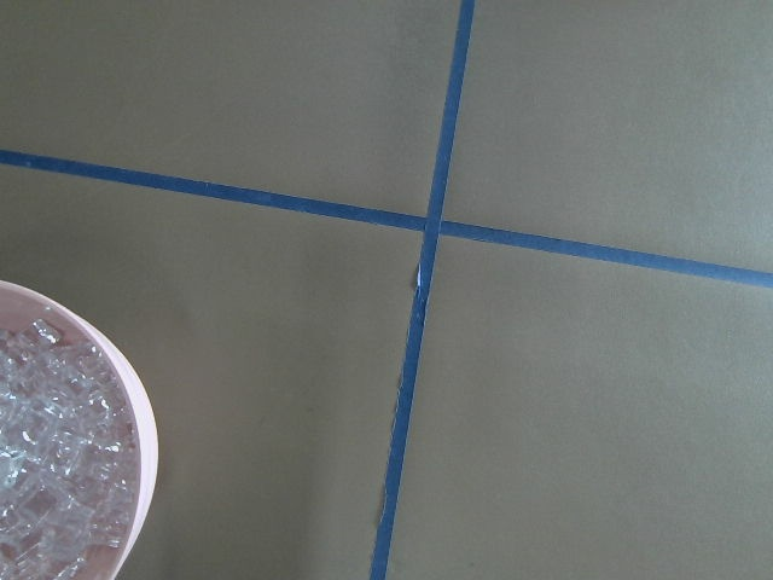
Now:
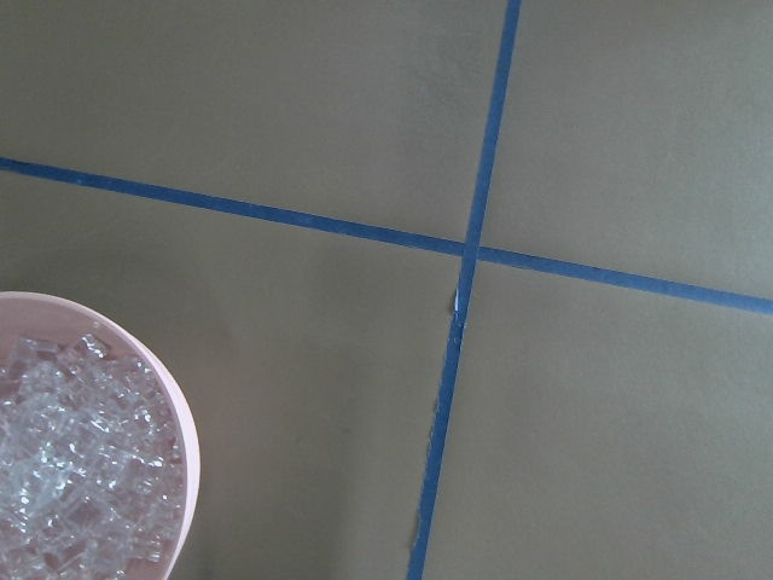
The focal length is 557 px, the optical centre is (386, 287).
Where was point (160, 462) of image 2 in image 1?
[117, 447]
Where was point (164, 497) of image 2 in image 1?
[123, 482]
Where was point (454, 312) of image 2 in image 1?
[417, 287]
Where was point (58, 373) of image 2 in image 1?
[9, 361]
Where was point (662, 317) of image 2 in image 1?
[624, 286]
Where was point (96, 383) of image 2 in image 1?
[48, 369]
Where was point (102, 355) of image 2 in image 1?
[54, 341]
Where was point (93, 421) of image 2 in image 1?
[46, 407]
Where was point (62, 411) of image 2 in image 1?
[13, 398]
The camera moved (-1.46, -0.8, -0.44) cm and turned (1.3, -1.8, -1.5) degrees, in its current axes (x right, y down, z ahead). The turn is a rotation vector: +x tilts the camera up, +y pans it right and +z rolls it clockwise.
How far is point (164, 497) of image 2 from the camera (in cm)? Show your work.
In image 1: (123, 482)
Lens distortion: small
With the camera's turn undone = (123, 482) rotated by (-1.3, 1.8, 1.5) degrees = (137, 487)
Disparity in x = 137 - 164 = -27 px
Pixels from centre = 137 - 386 = -249 px
Depth = (focal length × move right - pixels from centre × move ahead) / disparity = (557 × (-1.46) - (-249) × (-0.44)) / (-27) = (-813.22 - 109.56) / (-27) = -922.78 / (-27) = 34.2 cm
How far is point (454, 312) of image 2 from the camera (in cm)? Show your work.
In image 1: (417, 287)
Lens distortion: small
With the camera's turn undone = (417, 287) rotated by (-1.3, 1.8, 1.5) degrees = (434, 301)
Disparity in x = 434 - 454 = -20 px
Pixels from centre = 434 - 386 = 48 px
Depth = (focal length × move right - pixels from centre × move ahead) / disparity = (557 × (-1.46) - 48 × (-0.44)) / (-20) = (-813.22 - (-21.12)) / (-20) = -792.1 / (-20) = 39.6 cm
